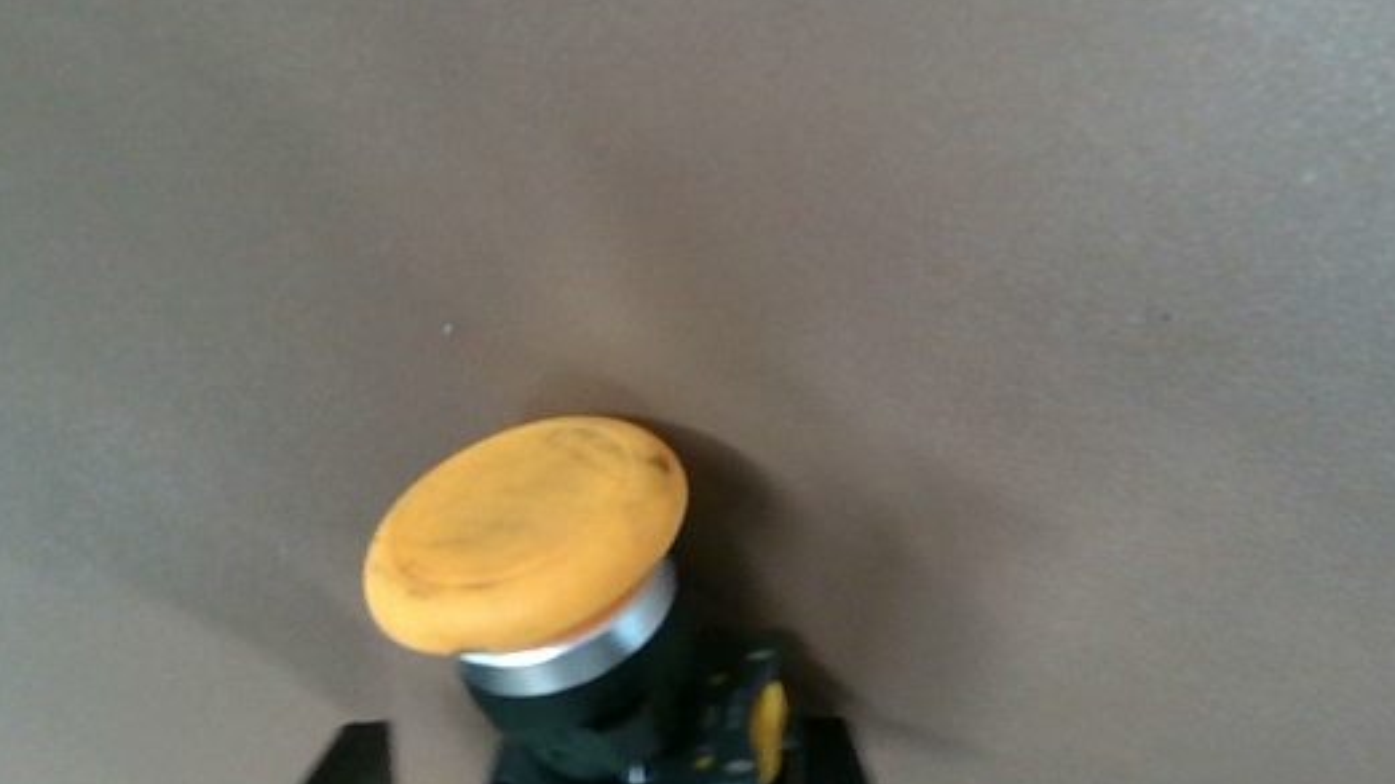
(1) Set the gripper width for the yellow-capped button at x=512, y=549: how wide is it? Tell me briefly.
Solution: Somewhere near 39 millimetres.
(2) what depth is the yellow-capped button at x=512, y=549 at
Tell me briefly.
Solution: Around 116 millimetres.
